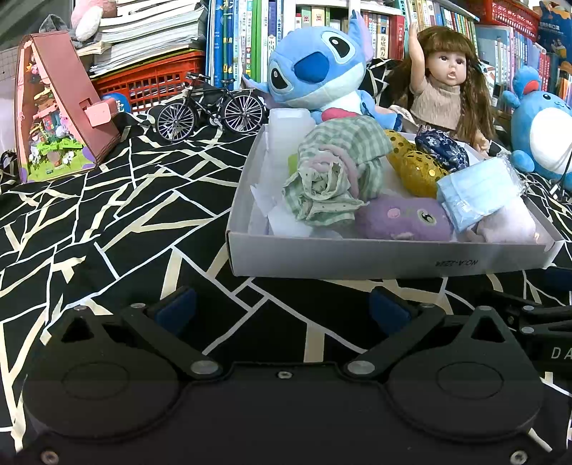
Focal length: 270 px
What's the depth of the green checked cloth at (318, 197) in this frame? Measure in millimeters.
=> Roughly 153 mm.
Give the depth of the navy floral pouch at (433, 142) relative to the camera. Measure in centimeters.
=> The depth is 21 cm.
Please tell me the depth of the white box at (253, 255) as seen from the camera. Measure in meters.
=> Looks like 0.16 m.
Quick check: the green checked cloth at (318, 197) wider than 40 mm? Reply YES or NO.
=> YES
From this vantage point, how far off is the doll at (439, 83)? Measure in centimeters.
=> Somewhere near 34 cm.
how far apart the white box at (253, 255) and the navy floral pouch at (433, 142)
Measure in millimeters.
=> About 191 mm, straight-line.
